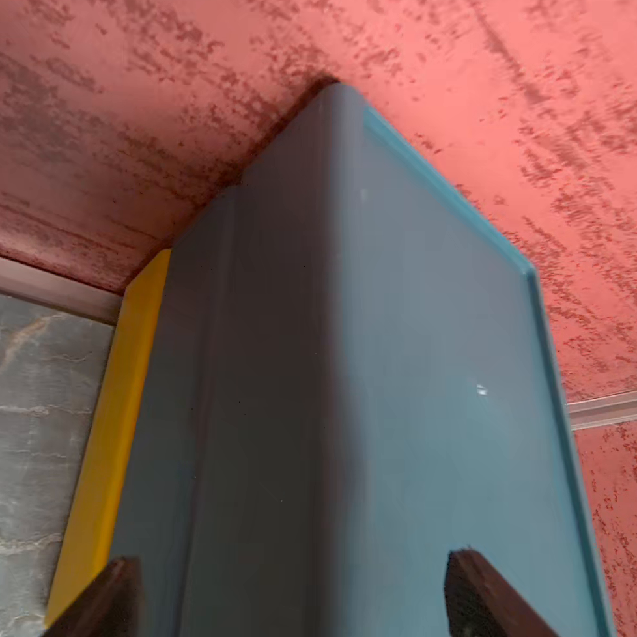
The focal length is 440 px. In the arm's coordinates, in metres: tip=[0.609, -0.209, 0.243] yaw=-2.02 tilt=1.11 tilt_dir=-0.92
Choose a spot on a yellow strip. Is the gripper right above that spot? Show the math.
Yellow strip: pixel (98, 494)
Where the gripper would land: (25, 565)
Gap right in the picture ≈ 0.016 m
Gap up in the picture ≈ 0.032 m
Picture right, in the arm's axes = (cos(yaw), sin(yaw)) = (cos(-2.02), sin(-2.02)) = (-0.434, -0.901)
Picture up, in the arm's axes = (-sin(yaw), cos(yaw)) = (0.901, -0.434)
Move = gap right · picture right + gap up · picture up = 0.016 · (-0.434, -0.901) + 0.032 · (0.901, -0.434) = (0.022, -0.028) m
Target = tip + move = (0.609, -0.209) + (0.022, -0.028) = (0.631, -0.237) m
Length of the move = √(0.022² + (-0.028)²) = 0.036 m
Lined up (within 0.02 m)? 0.036 ≥ 0.02, so no
